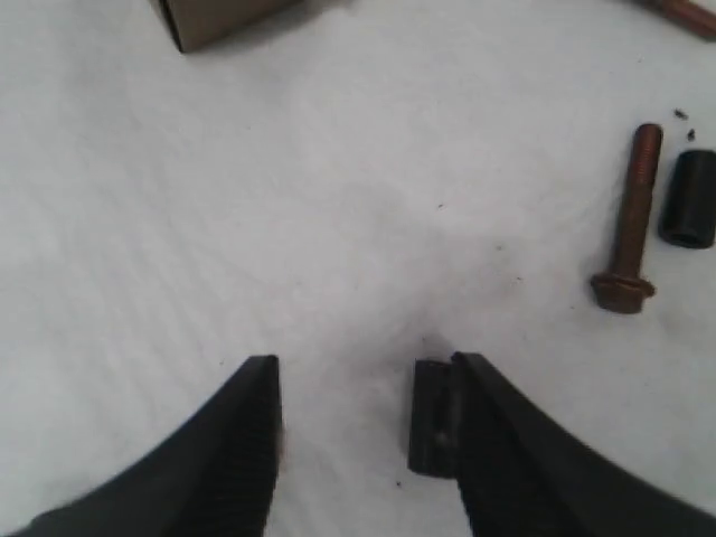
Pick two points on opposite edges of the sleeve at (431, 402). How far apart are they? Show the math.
True size ≈ 3.5 cm
Opposite edges: (431, 360), (431, 476)
Size in the image = 476 - 360 = 116 px
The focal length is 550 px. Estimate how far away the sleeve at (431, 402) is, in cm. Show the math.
Distance = focal length · true size / size in the image = 550 · 3.5 / 116 = 16.6 cm
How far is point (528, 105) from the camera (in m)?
0.224
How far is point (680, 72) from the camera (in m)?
0.238
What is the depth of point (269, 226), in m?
0.198
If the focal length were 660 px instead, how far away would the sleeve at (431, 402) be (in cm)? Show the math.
Distance = focal length · true size / size in the image = 660 · 3.5 / 116 = 19.9 cm
